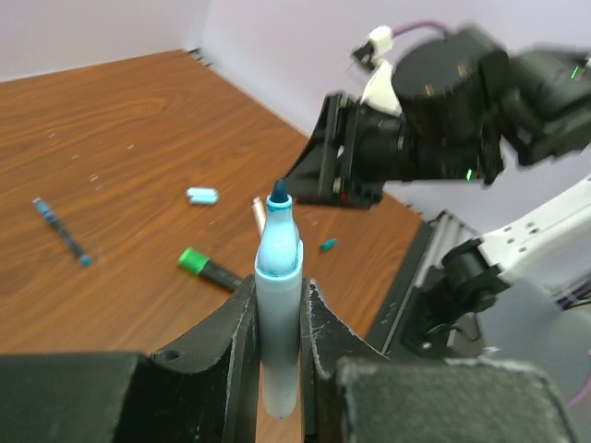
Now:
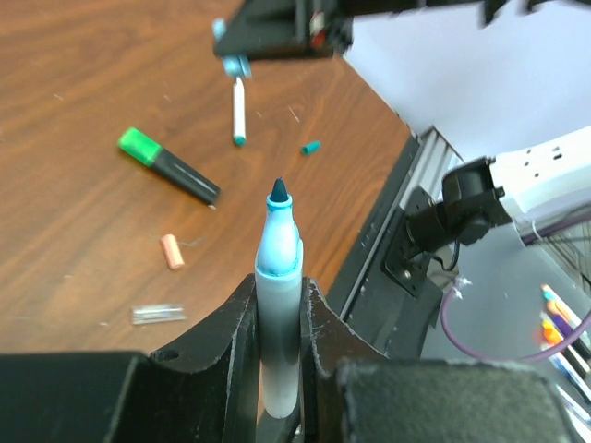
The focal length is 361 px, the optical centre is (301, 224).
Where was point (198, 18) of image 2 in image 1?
[235, 160]
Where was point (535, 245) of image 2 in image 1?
[573, 309]
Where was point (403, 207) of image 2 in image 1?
[419, 285]
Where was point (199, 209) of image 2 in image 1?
hidden
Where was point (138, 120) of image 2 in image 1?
[192, 242]
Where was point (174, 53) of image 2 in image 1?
[217, 190]
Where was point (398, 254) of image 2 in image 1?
[416, 327]
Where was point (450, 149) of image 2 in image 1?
[463, 228]
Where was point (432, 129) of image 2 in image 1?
[443, 213]
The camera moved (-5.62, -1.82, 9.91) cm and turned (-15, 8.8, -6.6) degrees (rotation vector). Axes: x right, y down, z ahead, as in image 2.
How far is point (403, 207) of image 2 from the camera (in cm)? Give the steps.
In image 1: (419, 285)
Lens distortion: small
Corrected for the turn = (419, 285) rotated by (15, -8.8, 6.6) degrees = (357, 199)
Disparity in x = 357 - 403 = -46 px
Pixels from centre = 357 - 301 = 56 px
Depth = (focal length * move right - pixels from centre * move ahead) / disparity = (361 * (-5.62) - 56 * 9.91) / (-46) = (-2028.82 - 554.96) / (-46) = -2583.78 / (-46) = 56.2 cm
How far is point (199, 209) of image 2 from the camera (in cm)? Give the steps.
In image 1: hidden, so can't triangulate
Depth: about 37.0 cm
